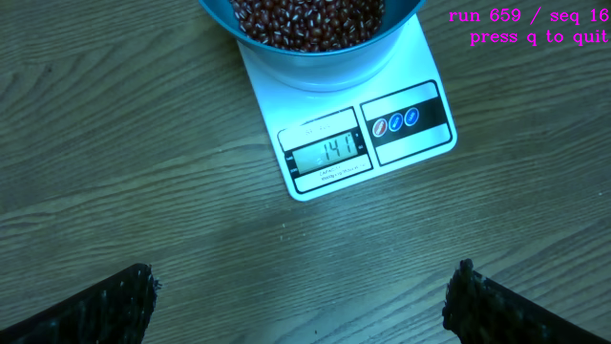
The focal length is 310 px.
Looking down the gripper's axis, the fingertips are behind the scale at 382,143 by 18 cm.
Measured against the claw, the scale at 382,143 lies right.
